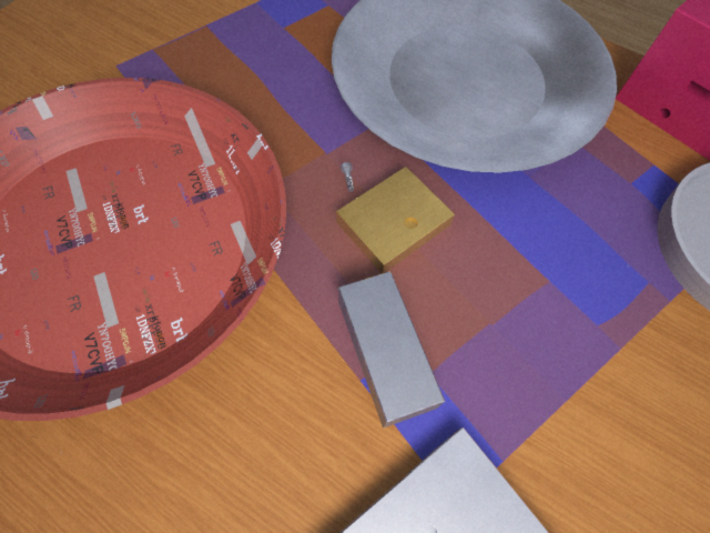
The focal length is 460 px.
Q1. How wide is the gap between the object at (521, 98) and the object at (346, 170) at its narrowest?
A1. ~0.03 meters

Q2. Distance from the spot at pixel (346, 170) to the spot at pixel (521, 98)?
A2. ~0.18 meters

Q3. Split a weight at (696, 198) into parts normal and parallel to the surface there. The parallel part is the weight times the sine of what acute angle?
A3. ~0°

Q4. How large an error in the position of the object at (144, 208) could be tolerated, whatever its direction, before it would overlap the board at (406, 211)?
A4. ~0.04 meters

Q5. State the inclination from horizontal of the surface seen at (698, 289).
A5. ~83°

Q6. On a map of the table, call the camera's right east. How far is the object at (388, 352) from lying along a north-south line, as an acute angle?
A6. ~22°

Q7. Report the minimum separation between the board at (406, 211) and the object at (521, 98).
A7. ~0.01 meters

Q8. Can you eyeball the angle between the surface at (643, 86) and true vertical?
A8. ~0°

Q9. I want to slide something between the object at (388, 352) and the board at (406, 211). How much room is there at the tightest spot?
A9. ~0.01 meters

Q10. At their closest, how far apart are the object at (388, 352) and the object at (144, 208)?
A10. ~0.04 meters

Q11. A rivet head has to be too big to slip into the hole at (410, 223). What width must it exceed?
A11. ~0.01 meters

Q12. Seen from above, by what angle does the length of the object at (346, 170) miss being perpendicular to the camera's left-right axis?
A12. ~13°

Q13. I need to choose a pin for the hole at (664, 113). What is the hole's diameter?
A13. ~0.01 meters

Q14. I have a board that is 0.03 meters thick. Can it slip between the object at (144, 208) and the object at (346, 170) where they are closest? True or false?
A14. True

